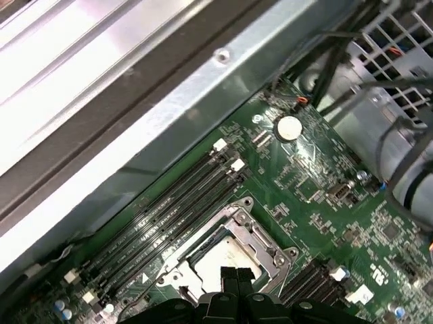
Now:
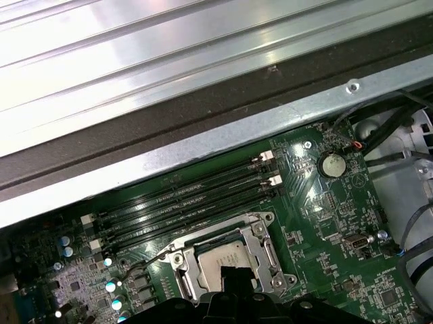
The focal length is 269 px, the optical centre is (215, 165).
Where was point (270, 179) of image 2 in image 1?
[232, 166]
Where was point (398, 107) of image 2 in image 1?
[331, 48]
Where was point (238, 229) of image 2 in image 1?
[222, 226]
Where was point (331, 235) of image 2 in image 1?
[314, 194]
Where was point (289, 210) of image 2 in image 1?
[265, 188]
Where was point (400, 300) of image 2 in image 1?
[401, 229]
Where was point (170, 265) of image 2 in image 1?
[171, 286]
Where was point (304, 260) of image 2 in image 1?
[297, 229]
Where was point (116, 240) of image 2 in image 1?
[111, 283]
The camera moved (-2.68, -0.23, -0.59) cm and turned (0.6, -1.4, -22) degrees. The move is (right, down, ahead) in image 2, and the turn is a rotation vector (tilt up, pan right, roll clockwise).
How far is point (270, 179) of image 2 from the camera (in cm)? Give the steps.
Match in image 1: (232, 166)
Lens distortion: small
With the camera's turn undone = (232, 166) rotated by (-0.6, 1.4, 22) degrees = (236, 176)
Disparity in x = 236 − 270 = -34 px
Pixels from centre = 236 − 215 = 21 px
Depth = (focal length × move right − pixels from centre × move ahead) ÷ disparity = (269 × (-2.68) − 21 × (-0.59)) ÷ (-34) = (-720.92 − (-12.39)) ÷ (-34) = -708.53 ÷ (-34) = 20.8 cm
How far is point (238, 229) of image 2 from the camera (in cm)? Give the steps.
Match in image 1: (222, 226)
Lens distortion: small
With the camera's turn undone = (222, 226) rotated by (-0.6, 1.4, 22) degrees = (204, 228)
Disparity in x = 204 − 238 = -34 px
Pixels from centre = 204 − 215 = -11 px
Depth = (focal length × move right − pixels from centre × move ahead) ÷ disparity = (269 × (-2.68) − (-11) × (-0.59)) ÷ (-34) = (-720.92 − 6.49) ÷ (-34) = -727.41 ÷ (-34) = 21.4 cm
